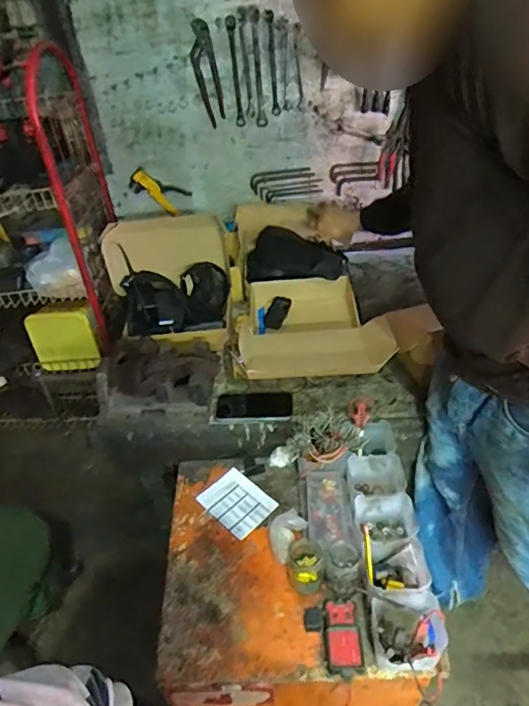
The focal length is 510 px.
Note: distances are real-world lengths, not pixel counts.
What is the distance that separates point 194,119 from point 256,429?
813 mm

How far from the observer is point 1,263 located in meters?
1.497

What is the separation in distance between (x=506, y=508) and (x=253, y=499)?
477mm

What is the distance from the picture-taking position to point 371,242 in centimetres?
162.6

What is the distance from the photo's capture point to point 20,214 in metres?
1.402

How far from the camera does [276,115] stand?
1.309m

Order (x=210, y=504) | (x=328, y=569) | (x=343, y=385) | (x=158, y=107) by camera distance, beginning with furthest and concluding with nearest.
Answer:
(x=158, y=107), (x=343, y=385), (x=210, y=504), (x=328, y=569)

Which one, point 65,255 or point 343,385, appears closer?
point 343,385

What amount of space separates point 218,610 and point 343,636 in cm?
22.2

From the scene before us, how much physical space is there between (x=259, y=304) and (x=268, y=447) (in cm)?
41.8

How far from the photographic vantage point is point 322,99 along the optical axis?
128.2 cm

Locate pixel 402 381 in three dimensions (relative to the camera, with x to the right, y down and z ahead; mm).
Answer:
(321, 67, 1184)

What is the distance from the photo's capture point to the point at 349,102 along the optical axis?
1290 mm

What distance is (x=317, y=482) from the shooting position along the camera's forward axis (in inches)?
39.92

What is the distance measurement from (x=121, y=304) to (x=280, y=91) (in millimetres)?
819

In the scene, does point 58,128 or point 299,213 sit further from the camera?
point 299,213

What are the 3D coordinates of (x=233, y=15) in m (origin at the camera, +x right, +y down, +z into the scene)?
(-0.070, -0.766, 1.154)

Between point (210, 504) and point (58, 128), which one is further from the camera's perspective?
point (58, 128)

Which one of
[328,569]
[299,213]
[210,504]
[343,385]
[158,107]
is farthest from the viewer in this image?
[299,213]

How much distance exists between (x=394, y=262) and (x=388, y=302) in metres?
0.186

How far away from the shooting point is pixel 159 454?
118.9 centimetres

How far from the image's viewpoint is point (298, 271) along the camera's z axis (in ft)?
4.471

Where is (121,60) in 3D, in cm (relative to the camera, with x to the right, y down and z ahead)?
(-34.5, -70.7, 122.2)
